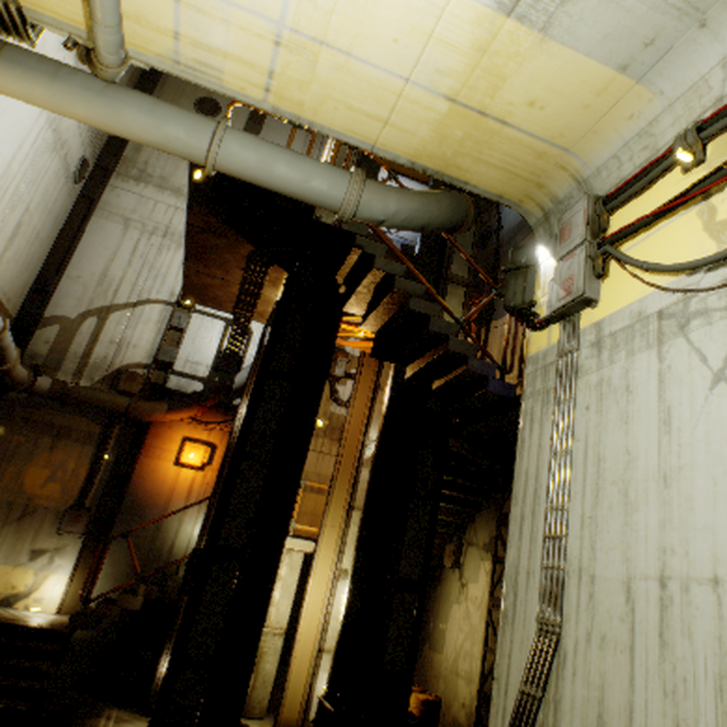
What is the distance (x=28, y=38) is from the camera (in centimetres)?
575

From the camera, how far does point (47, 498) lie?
51.4ft

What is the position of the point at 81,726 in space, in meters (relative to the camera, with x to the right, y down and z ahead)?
(-4.69, 6.09, 11.64)

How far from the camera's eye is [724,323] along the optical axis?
3.62 metres

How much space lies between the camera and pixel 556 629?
457cm

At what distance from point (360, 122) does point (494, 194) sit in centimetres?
174

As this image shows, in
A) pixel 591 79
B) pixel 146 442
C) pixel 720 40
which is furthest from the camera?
pixel 146 442

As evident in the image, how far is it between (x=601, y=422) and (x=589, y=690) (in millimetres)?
1846

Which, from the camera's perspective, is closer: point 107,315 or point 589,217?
point 589,217

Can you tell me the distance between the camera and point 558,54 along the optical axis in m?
4.57

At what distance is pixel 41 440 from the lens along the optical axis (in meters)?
15.9

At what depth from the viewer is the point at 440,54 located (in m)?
4.88

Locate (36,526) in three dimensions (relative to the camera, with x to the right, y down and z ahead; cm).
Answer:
(-746, 366, 1548)

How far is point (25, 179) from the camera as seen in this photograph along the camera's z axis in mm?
13693

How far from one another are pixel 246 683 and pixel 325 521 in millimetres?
4652

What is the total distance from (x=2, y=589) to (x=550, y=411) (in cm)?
1428

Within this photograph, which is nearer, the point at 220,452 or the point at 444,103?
the point at 444,103

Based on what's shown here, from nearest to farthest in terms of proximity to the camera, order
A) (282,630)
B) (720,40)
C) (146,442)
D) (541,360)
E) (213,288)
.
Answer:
1. (720,40)
2. (541,360)
3. (213,288)
4. (282,630)
5. (146,442)

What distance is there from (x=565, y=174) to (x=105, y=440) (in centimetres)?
1390

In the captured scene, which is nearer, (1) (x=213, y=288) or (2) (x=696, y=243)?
(2) (x=696, y=243)

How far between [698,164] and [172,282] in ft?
51.6

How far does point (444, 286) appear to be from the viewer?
1238 cm

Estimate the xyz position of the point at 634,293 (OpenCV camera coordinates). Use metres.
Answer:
(2.24, -0.58, 4.63)
